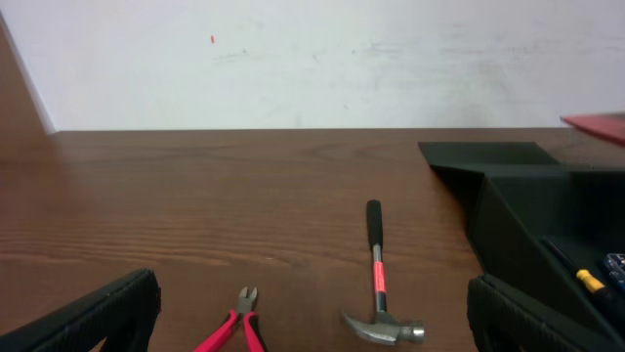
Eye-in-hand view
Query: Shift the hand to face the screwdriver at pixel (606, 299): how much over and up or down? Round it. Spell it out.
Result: twenty-four centimetres to the right, thirteen centimetres down
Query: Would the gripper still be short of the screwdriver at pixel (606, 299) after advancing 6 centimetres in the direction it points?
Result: yes
